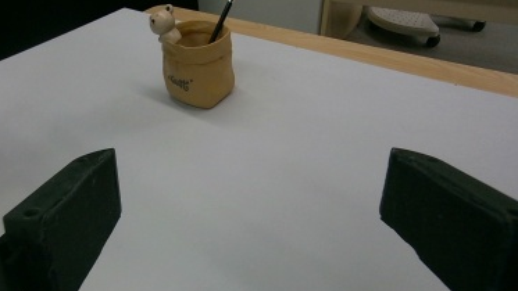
**Question:** What does the tan cup measure across in cm? No need to be exact.
**Answer:** Looks like 7 cm.

**Question:** At what distance from the camera does the tan cup appear in cm? No need to be exact.
**Answer:** Roughly 32 cm from the viewpoint.

